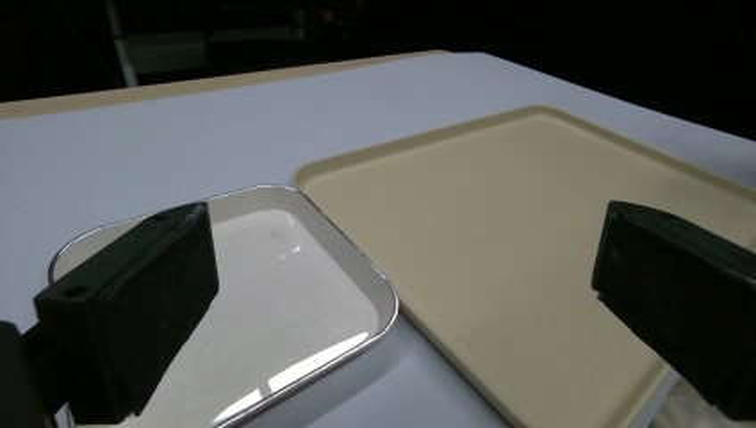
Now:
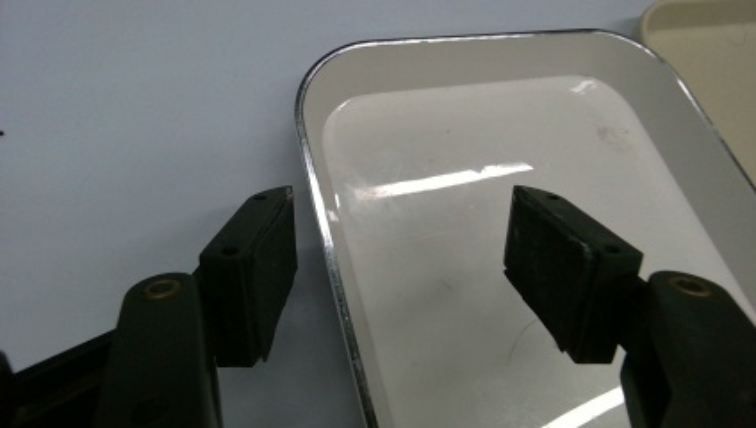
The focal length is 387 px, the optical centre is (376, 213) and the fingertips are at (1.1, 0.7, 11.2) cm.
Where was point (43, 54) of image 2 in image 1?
out of view
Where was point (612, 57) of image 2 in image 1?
[274, 196]
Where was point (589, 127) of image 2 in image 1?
[265, 233]
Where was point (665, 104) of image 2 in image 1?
[304, 210]
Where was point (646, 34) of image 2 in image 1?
[294, 181]
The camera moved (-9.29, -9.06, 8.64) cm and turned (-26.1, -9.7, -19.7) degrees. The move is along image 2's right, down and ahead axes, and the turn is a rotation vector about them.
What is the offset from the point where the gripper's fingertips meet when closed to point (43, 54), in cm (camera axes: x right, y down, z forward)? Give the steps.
Match in image 1: out of view, so can't triangulate
Estimated depth ≈ 12.6 cm
Right of the camera = (x - centre x) × depth / focal length = (43 - 376) × 12.6 / 387 = -10.8 cm
Down from the camera = (y - centre y) × depth / focal length = (54 - 213) × 12.6 / 387 = -5.2 cm
Offset = (right, down, depth) - fingertips = (-10.8, -5.2, 12.6) - (1.1, 0.7, 11.2) = (-11.9, -5.9, 1.4) cm
If I closed now, would that point be between the fingertips? no
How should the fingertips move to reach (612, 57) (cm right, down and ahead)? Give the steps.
Match in image 1: (274, 196)
Lens distortion: small
Corrected for the turn = (274, 196) rotated by (26.1, 9.7, 19.7) degrees = (377, -20)
Disparity in x = 377 - 612 = -235 px
Pixels from centre = 377 - 376 = 1 px
Depth = (focal length × move right - pixels from centre × move ahead) / disparity = (387 × (-9.29) - 1 × 8.64) / (-235) = (-3595.23 - 8.64) / (-235) = -3603.87 / (-235) = 15.3 cm
Right of the camera = (x - centre x) × depth / focal length = (612 - 376) × 15.3 / 387 = 9.3 cm
Down from the camera = (y - centre y) × depth / focal length = (57 - 213) × 15.3 / 387 = -6.2 cm
Offset = (right, down, depth) - fingertips = (9.3, -6.2, 15.3) - (1.1, 0.7, 11.2) = (8.2, -6.9, 4.1) cm
If I closed now, would that point be between the fingertips? no
